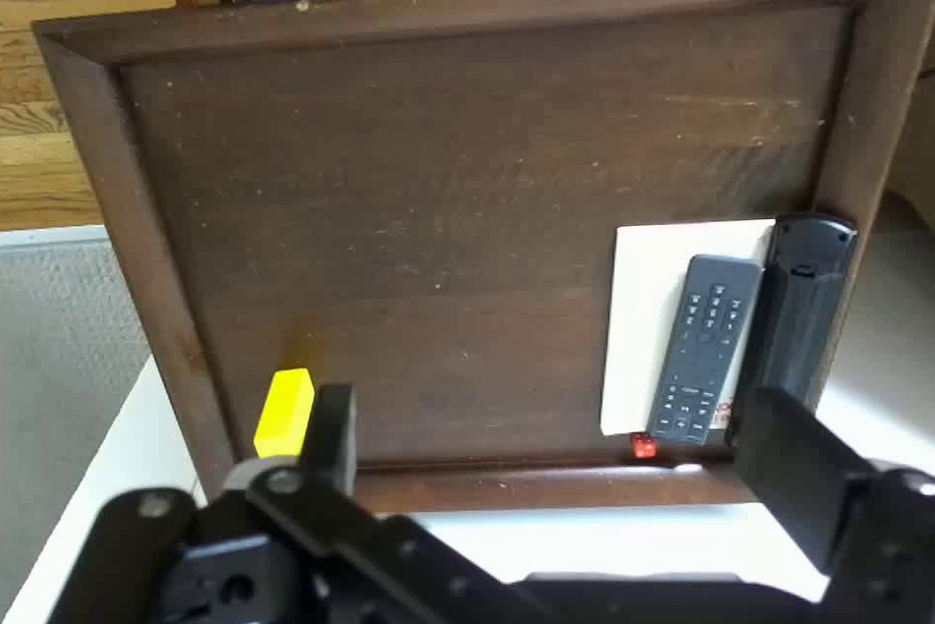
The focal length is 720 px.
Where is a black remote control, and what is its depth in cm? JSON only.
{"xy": [719, 286], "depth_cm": 48.9}
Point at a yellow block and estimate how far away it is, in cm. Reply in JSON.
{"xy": [291, 392], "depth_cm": 57.4}
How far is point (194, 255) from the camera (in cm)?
53.0
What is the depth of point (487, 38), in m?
0.435
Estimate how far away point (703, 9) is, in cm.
41.6
